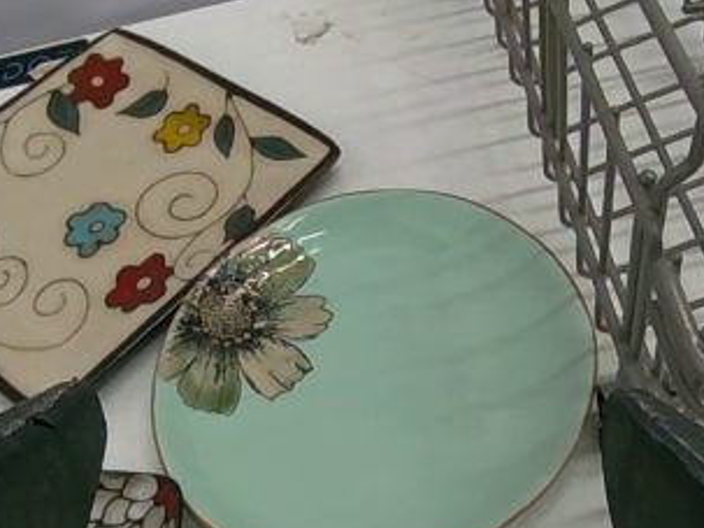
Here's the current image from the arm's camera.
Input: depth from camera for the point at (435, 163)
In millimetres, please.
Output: 494 mm
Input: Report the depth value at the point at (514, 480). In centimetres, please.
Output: 36.3 cm
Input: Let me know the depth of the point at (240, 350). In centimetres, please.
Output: 43.7 cm
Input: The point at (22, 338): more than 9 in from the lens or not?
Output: yes
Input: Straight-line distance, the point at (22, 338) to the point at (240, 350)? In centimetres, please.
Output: 11.8 cm
